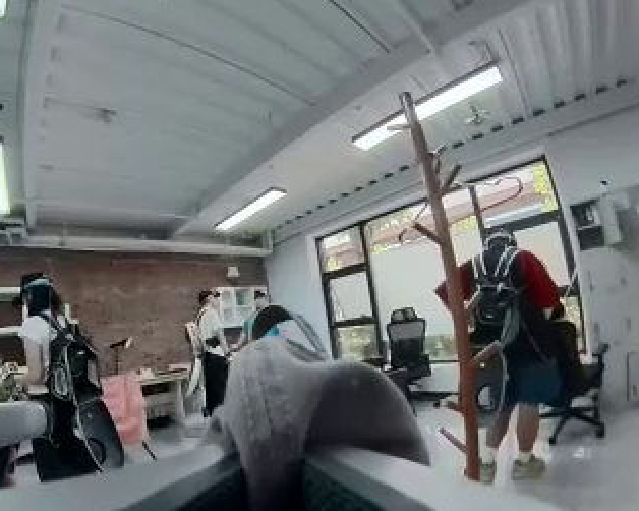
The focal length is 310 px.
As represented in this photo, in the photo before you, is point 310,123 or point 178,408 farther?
point 178,408

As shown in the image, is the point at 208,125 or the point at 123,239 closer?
the point at 208,125

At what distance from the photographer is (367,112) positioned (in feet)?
9.03

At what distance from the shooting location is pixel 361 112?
2.73m

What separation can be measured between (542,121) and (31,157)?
16.078 feet

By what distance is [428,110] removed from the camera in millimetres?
2149

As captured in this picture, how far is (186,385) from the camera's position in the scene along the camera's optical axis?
12.653ft

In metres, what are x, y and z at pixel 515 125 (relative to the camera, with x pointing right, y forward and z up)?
(2.181, 3.075, 1.455)

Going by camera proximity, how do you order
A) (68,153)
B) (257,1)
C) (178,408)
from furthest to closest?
(178,408) > (68,153) > (257,1)

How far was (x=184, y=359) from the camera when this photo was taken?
4.20 metres

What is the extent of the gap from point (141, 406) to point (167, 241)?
7.894 feet

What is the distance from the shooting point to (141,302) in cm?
396.5

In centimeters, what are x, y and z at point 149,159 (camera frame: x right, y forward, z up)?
(-163.4, 268.9, 97.4)

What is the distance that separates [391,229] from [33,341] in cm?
423.5

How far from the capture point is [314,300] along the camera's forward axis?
16.824 feet

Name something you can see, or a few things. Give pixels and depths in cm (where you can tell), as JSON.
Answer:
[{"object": "cap", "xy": [289, 404]}, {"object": "coat rack", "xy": [458, 308], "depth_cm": 68.0}]

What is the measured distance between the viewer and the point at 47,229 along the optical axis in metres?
3.13

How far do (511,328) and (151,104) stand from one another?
2.82m
